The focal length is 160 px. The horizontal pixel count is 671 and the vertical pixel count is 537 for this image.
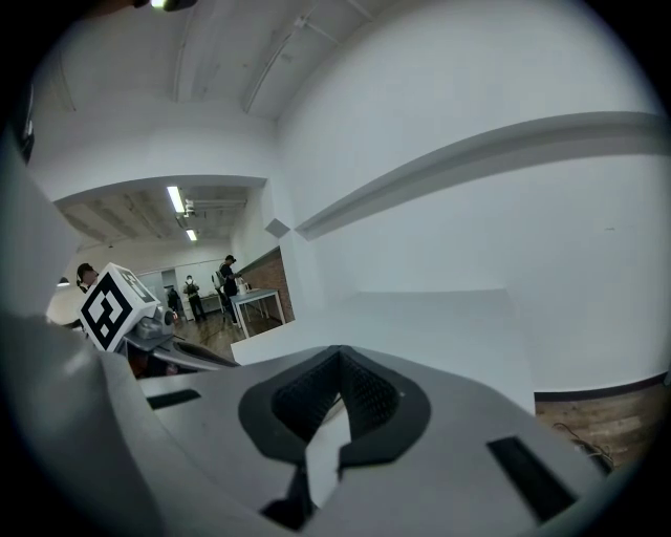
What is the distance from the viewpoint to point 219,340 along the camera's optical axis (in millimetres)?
2847

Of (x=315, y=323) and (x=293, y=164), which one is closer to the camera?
(x=315, y=323)

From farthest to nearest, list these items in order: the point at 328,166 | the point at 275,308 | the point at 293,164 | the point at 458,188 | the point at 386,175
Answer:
the point at 275,308
the point at 293,164
the point at 328,166
the point at 386,175
the point at 458,188

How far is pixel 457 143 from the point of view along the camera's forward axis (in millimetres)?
531

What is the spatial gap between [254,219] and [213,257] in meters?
4.391

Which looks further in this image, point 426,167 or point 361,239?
point 361,239

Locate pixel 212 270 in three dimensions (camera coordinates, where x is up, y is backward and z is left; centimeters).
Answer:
(-5.5, -559.9, 522.9)

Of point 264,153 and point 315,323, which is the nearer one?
point 315,323

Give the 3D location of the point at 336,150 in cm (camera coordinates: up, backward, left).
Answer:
(93.5, -108.0, 1.2)

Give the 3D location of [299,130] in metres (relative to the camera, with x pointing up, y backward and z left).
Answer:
(1.498, -1.367, 0.414)

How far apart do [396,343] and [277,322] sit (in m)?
3.482

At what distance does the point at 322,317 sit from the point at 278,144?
2239 millimetres

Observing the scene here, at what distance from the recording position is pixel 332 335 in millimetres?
674

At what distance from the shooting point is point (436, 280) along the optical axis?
2.918 feet

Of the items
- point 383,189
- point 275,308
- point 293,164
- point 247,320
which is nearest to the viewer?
point 383,189

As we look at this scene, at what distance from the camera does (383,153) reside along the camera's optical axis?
2.697 feet

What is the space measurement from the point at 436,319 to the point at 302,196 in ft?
5.032

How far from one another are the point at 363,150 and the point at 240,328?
419.1cm

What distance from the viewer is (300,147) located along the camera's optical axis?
1.397 metres

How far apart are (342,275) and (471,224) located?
1106 millimetres

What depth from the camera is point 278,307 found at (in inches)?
118.24

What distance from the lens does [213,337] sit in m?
3.033

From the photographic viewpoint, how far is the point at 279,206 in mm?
1670
